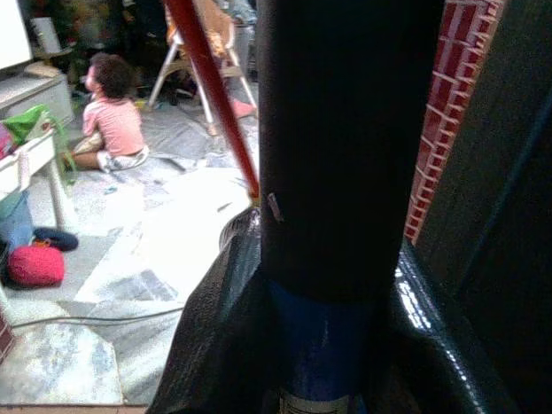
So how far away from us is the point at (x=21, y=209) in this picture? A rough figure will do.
~1150 millimeters
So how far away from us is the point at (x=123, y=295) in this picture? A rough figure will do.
~1072 millimeters
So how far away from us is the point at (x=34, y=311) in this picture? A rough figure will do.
~995 millimeters
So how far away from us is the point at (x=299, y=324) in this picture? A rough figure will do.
~62 millimeters
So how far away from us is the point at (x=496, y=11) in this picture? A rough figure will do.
~437 millimeters
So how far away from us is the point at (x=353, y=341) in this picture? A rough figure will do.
~63 millimeters
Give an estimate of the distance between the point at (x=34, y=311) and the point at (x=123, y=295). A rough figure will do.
~230 millimeters
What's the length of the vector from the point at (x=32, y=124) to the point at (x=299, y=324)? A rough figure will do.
~1205 millimeters
